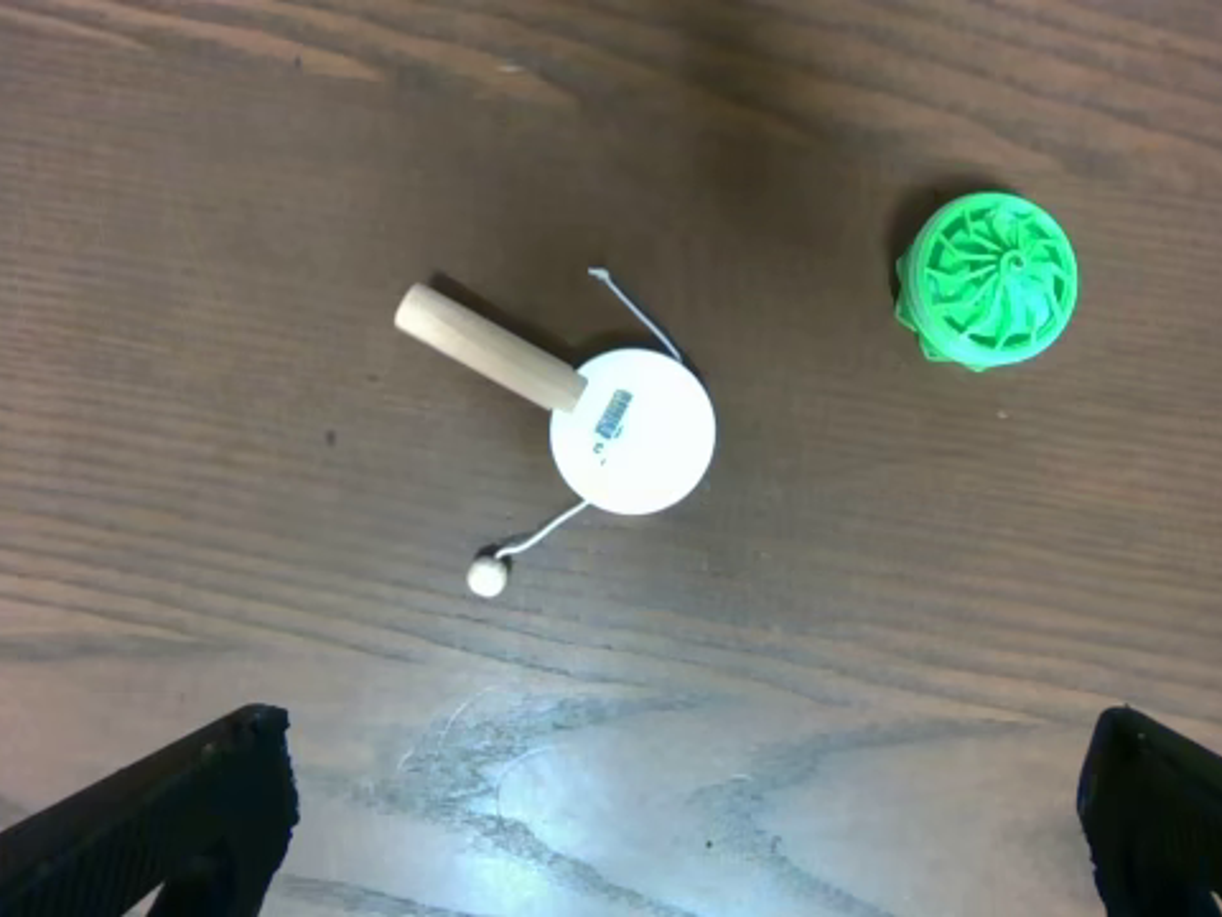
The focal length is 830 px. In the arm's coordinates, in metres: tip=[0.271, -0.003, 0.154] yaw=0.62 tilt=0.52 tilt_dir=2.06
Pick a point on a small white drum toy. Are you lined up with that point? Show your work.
Small white drum toy: at (630, 426)
Where the gripper would land: (633, 599)
Error right in the picture: about -0.002 m
Error up in the picture: about 0.054 m
Picture right, in the arm's axes = (cos(yaw), sin(yaw)) = (cos(0.62), sin(0.62)) = (0.814, 0.581)
Picture up, in the arm's axes = (-sin(yaw), cos(yaw)) = (-0.581, 0.814)
Move = error right * picture right + error up * picture up = -0.002 * (0.814, 0.581) + 0.054 * (-0.581, 0.814) = (-0.033, 0.043) m
Target = tip + move = (0.271, -0.003) + (-0.033, 0.043) = (0.238, 0.040) m
Length of the move = sqrt((-0.033)^2 + 0.043^2) = 0.054 m
Lined up (within 0.02 m)? 0.054 >= 0.02, so no
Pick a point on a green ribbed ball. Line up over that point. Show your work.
Green ribbed ball: at (991, 281)
Where the gripper would land: (633, 599)
Error right in the picture: about 0.103 m
Error up in the picture: about 0.096 m
Picture right, in the arm's axes = (cos(yaw), sin(yaw)) = (cos(0.62), sin(0.62)) = (0.814, 0.581)
Picture up, in the arm's axes = (-sin(yaw), cos(yaw)) = (-0.581, 0.814)
Move = error right * picture right + error up * picture up = 0.103 * (0.814, 0.581) + 0.096 * (-0.581, 0.814) = (0.028, 0.138) m
Target = tip + move = (0.271, -0.003) + (0.028, 0.138) = (0.299, 0.135) m
Length of the move = sqrt(0.028^2 + 0.138^2) = 0.141 m
Lined up already (within 0.02 m)? 0.141 >= 0.02, so no
